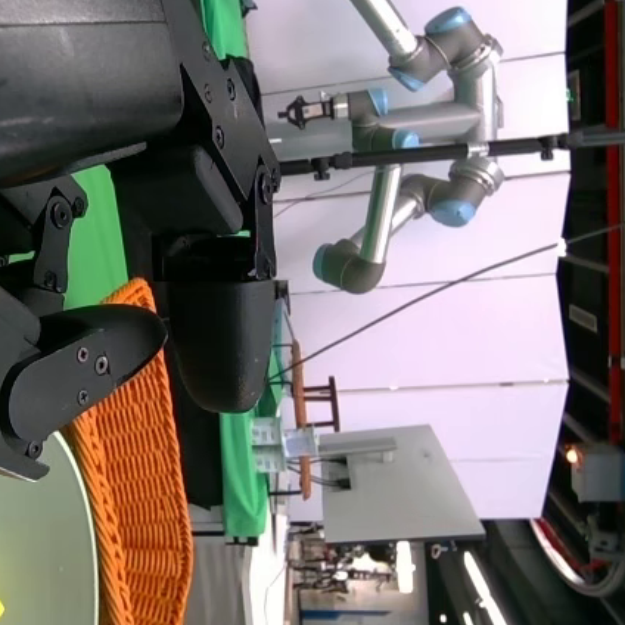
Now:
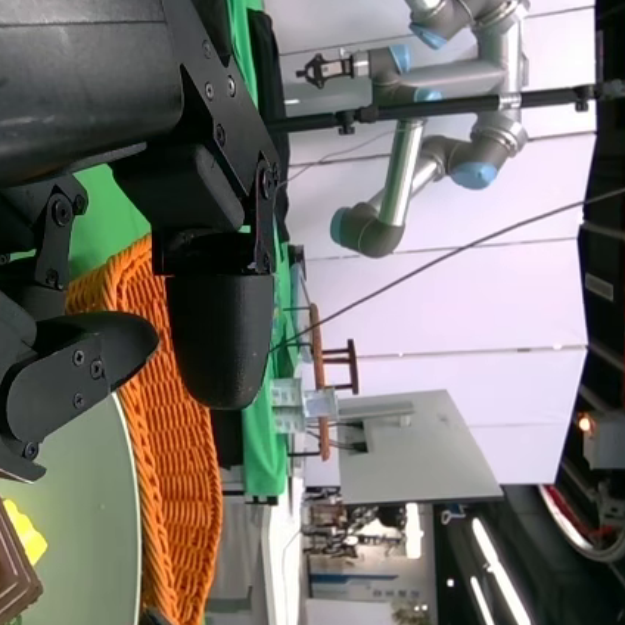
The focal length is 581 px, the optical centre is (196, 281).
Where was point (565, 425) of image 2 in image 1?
[549, 459]
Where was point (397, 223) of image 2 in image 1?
[377, 260]
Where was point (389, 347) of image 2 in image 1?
[375, 381]
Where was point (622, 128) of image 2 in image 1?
[600, 165]
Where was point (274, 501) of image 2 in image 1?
[255, 542]
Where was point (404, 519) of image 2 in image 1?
[394, 554]
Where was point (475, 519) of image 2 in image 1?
[466, 553]
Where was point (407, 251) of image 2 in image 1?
[389, 286]
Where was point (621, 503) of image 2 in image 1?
[610, 536]
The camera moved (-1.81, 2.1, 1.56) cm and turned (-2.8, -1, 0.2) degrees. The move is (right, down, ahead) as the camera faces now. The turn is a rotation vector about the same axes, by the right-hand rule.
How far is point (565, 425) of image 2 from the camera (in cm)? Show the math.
Same point in image 1: (549, 459)
Lens distortion: small
Without the rotation = (549, 459) rotated by (2.8, 1, -0.2) degrees = (559, 429)
Shift in x = 559 - 565 = -6 px, too small to triangulate
Estimated depth ≈ 217.0 cm
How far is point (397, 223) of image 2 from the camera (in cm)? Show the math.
Same point in image 1: (377, 260)
Lens distortion: small
Without the rotation = (377, 260) rotated by (2.8, 1, -0.2) degrees = (389, 231)
Shift in x = 389 - 397 = -8 px, too small to triangulate
Estimated depth ≈ 155.1 cm
